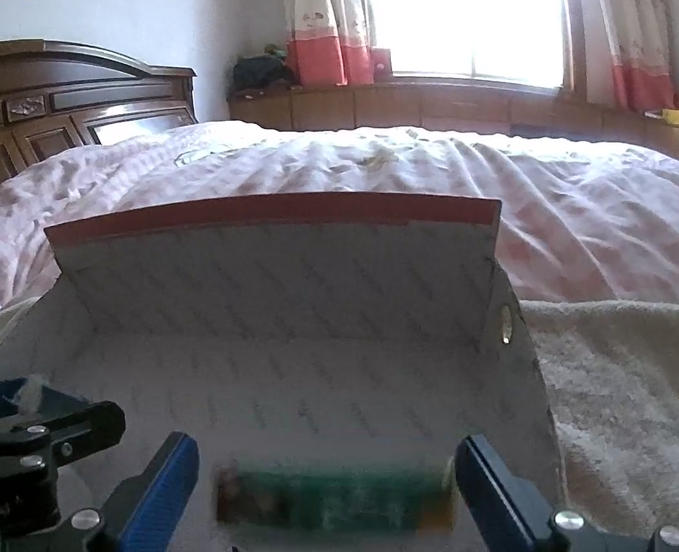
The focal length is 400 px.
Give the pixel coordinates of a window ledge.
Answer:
[438,105]

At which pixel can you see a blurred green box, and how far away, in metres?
(341, 502), 0.096 metres

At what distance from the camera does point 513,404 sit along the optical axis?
5.70 inches

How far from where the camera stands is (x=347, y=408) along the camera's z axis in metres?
0.184

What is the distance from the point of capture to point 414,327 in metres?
0.214

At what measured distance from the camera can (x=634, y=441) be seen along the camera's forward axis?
14.5 cm

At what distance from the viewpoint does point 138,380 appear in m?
0.212

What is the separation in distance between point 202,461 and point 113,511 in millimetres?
106

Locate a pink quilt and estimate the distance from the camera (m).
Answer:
(630,214), 0.312 m

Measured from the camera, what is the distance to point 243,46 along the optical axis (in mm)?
2388

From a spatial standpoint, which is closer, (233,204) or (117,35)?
(233,204)

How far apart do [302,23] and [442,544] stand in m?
2.673

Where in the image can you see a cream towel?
(663, 441)

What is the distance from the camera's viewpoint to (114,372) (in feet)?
0.720

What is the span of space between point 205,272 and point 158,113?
5.529ft

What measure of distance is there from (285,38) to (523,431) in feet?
9.421

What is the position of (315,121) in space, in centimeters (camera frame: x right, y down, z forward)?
(-13.5, -93.6, 225.8)

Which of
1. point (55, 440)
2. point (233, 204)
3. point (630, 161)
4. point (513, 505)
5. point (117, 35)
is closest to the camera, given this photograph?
point (513, 505)

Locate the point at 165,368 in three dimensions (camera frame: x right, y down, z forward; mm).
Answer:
(-106, 54, 219)

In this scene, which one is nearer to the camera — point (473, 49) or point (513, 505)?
point (513, 505)

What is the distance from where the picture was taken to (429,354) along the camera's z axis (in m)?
0.210
